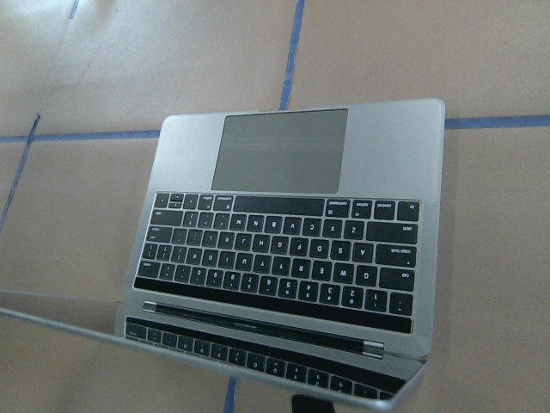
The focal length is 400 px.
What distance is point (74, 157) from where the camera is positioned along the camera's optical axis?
526mm

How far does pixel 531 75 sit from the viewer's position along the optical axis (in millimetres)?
327

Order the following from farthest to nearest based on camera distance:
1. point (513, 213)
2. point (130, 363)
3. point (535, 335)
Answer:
point (130, 363) → point (513, 213) → point (535, 335)

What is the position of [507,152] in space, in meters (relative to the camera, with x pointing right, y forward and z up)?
(0.185, 0.316, 0.042)

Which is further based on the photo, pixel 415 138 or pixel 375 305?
pixel 415 138

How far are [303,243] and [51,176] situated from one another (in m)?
0.38

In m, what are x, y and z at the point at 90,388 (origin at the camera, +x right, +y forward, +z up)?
(-0.191, 0.408, -0.188)

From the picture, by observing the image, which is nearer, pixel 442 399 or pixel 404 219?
pixel 442 399

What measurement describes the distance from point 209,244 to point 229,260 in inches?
1.12

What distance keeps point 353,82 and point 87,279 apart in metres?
0.36

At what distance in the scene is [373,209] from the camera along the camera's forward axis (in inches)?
13.32

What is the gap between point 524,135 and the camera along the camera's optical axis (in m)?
0.32

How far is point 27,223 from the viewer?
525mm

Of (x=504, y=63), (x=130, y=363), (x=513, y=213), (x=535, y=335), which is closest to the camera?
(x=535, y=335)

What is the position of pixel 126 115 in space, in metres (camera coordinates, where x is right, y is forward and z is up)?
(-0.192, 0.510, 0.115)

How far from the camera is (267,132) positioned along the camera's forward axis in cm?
40.5

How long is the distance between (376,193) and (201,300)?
191mm

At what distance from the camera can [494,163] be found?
31.8cm

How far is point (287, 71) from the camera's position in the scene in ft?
1.41

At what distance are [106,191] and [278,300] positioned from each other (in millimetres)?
267

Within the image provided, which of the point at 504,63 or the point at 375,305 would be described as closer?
the point at 375,305

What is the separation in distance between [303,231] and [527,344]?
185 millimetres

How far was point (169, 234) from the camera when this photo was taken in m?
0.41
